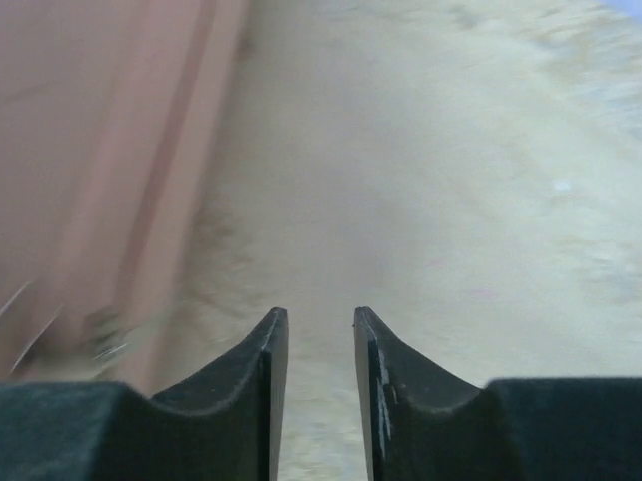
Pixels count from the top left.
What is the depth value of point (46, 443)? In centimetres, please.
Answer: 3.2 cm
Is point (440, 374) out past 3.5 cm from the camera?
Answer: yes
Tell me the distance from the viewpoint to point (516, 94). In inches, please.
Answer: 11.2 in
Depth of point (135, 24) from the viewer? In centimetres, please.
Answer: 28.6 cm
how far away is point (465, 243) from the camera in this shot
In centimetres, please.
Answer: 25.8 cm
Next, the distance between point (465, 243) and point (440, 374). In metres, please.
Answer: 0.185 m
